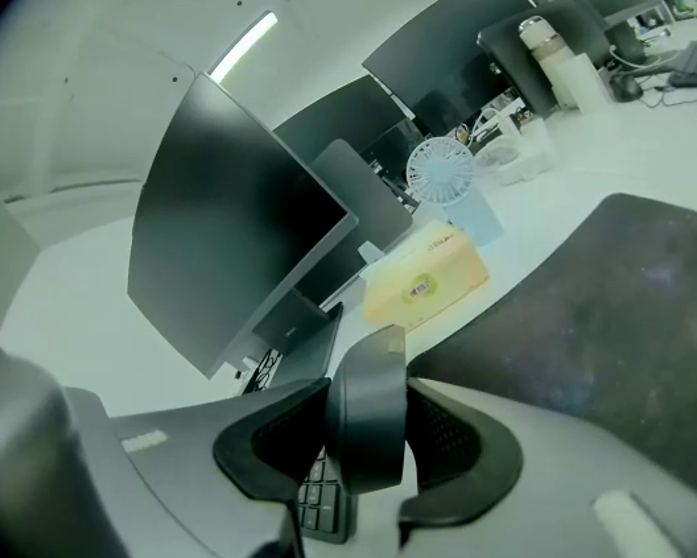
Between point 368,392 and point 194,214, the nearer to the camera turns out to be point 368,392.
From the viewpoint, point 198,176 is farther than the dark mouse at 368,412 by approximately 15 centimeters.
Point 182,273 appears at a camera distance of 30 centimeters.
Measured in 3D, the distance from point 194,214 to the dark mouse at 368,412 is 33 centimeters.
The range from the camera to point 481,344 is 12 centimeters.
